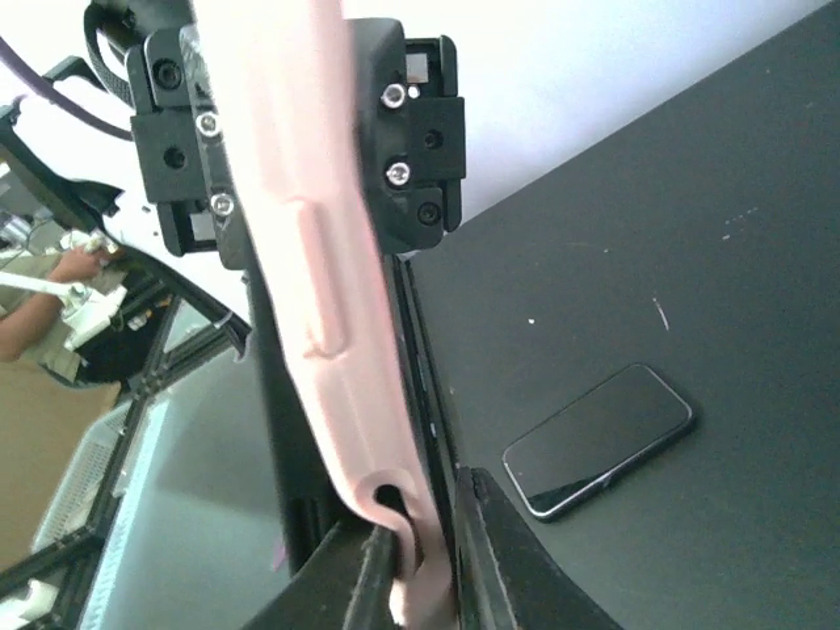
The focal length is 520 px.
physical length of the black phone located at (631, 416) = 5.9 inches.
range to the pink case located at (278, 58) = 2.1 inches.
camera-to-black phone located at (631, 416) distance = 16.1 inches.
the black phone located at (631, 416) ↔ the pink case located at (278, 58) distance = 16.4 inches.
